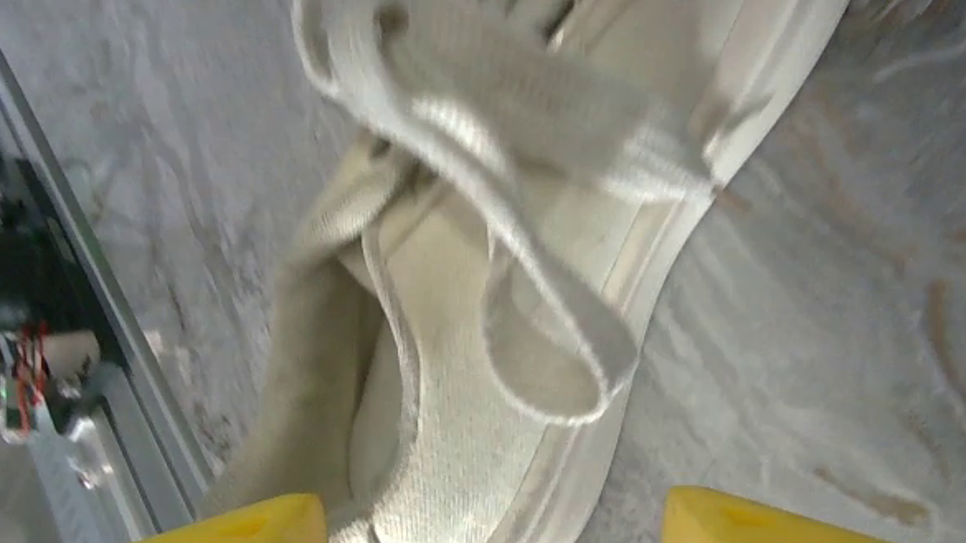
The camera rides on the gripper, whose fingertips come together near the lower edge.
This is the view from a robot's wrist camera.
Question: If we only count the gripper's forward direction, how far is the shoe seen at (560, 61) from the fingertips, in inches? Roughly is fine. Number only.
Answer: 2

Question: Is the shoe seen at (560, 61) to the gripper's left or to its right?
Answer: right

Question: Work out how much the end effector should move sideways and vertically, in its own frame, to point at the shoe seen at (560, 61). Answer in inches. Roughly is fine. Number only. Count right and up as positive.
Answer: (1, 2)

